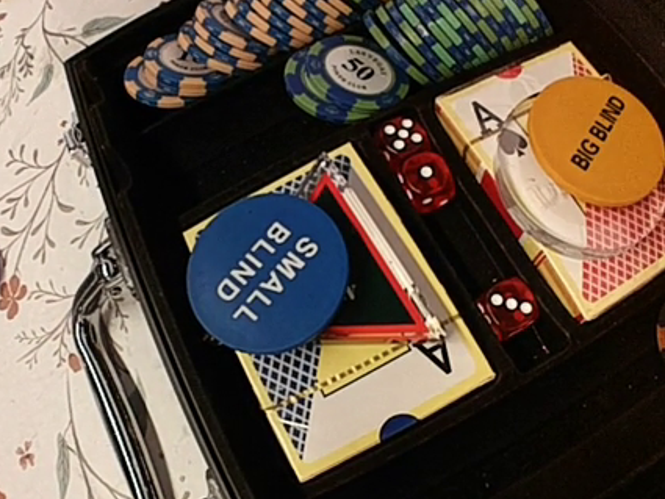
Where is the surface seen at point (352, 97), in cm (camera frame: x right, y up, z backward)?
(0.7, 5.4, -18.3)

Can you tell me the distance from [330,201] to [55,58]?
0.635 ft

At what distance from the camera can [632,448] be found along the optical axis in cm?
14.5

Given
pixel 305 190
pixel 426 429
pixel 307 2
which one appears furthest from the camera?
pixel 307 2

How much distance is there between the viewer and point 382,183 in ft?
0.57

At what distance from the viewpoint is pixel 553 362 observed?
5.82 inches

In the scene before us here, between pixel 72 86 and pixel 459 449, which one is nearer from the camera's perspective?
pixel 459 449

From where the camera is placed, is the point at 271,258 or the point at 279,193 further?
the point at 279,193

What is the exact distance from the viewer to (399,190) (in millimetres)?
179

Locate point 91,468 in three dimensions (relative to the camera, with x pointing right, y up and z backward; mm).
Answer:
(-91, -81, -175)

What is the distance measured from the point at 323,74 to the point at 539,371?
124 millimetres

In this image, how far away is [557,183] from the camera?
153 mm

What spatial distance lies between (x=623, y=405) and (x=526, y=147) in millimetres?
91

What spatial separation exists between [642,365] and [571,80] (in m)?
0.10

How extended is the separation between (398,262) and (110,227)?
3.86 inches

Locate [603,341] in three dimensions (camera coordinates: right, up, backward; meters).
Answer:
(0.091, -0.030, -0.161)

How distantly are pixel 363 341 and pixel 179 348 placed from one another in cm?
5.5

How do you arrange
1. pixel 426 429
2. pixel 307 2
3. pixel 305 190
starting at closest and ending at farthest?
pixel 426 429
pixel 305 190
pixel 307 2

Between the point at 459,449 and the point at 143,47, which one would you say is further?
the point at 143,47

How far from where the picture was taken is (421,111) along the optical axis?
0.18m

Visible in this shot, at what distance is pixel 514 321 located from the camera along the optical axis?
156 mm

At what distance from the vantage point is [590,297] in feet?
0.49

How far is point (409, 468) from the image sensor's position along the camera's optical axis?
0.506 feet
